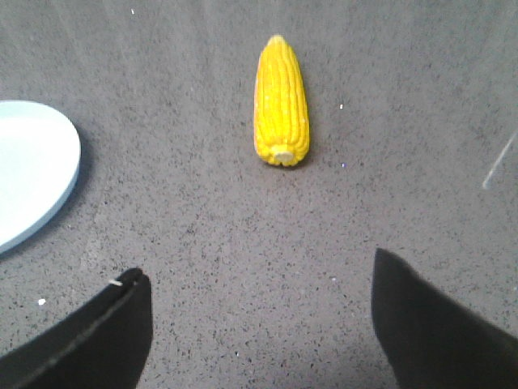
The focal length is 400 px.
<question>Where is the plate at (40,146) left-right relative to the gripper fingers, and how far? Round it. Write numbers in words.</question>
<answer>Eight inches to the left.</answer>
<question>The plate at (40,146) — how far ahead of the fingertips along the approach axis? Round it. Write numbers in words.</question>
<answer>Eleven inches.</answer>
